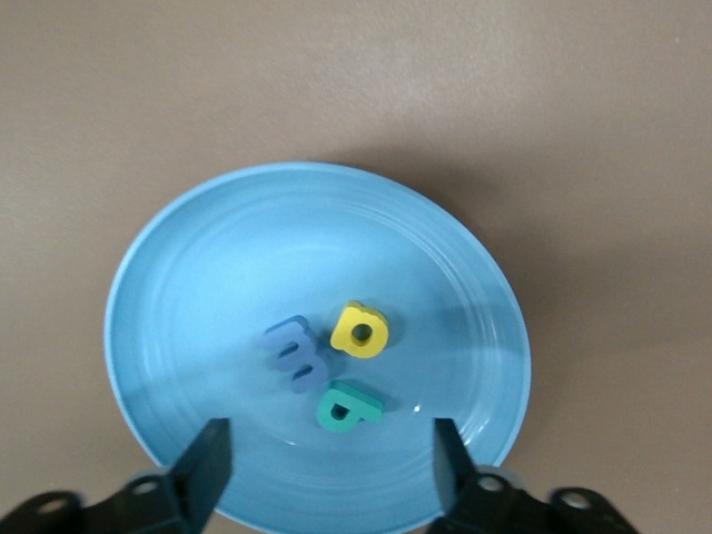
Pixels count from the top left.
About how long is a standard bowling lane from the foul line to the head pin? It is about 18.3 meters, or 60 feet, long.
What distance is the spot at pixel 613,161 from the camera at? roughly 18.1 cm
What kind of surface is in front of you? A plain, brownish-beige surface
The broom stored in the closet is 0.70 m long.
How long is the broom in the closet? 0.70 m
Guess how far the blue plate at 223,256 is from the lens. roughly 20.2 cm
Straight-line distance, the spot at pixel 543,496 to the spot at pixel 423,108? roughly 21.5 cm
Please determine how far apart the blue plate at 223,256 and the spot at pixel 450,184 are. roughly 10.9 cm
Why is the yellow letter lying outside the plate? The yellow letter isn't outside the plate; it's lying on it.
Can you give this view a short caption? Colorful toy letters on a round plate
